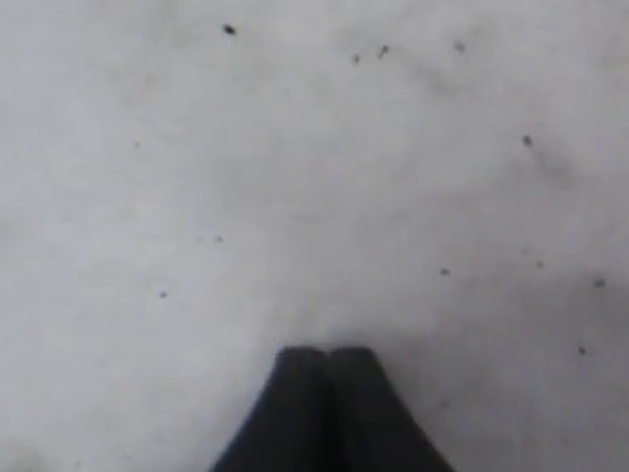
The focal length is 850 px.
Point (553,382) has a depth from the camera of 119 mm.
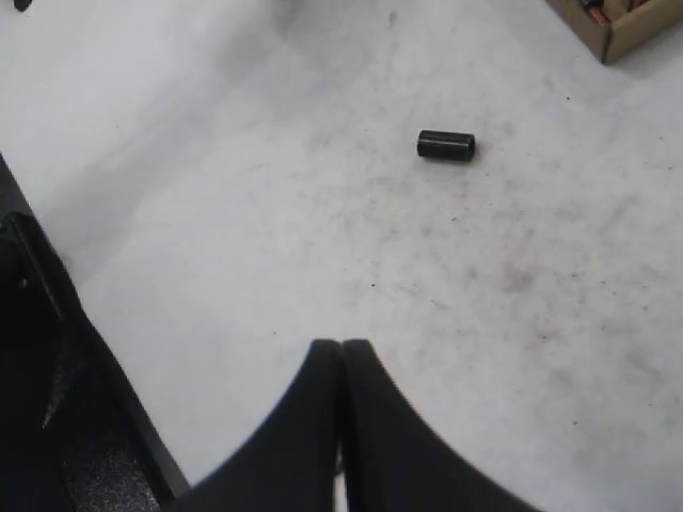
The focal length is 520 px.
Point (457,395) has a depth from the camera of 309 mm.
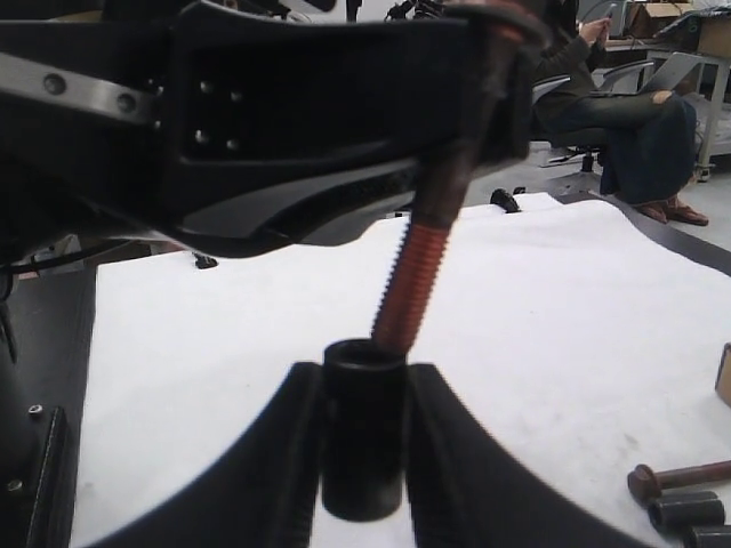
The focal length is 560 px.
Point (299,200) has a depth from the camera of 123 mm.
